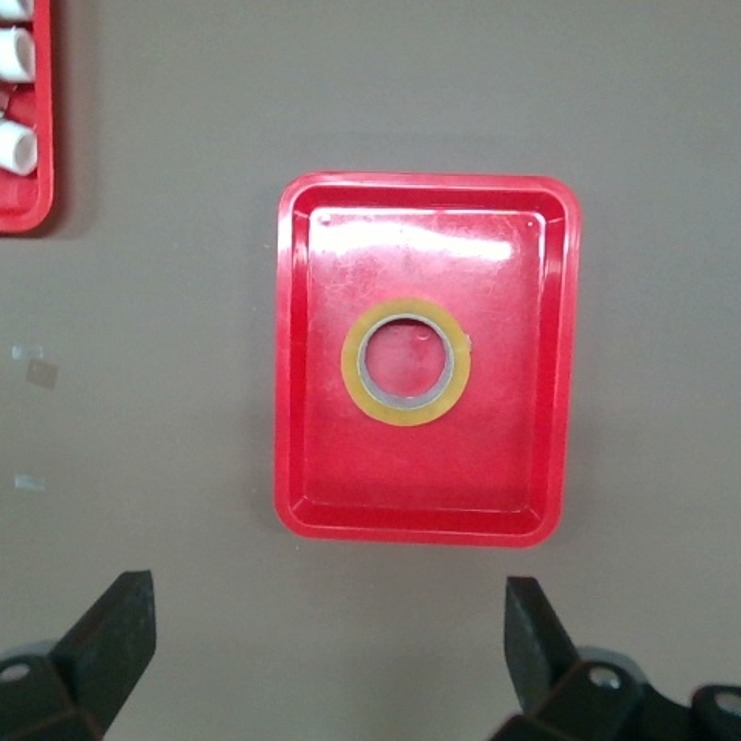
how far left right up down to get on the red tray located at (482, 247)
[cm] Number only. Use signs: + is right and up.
11, 13
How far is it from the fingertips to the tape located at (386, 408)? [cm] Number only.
38
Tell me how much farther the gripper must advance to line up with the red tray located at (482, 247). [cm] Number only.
40
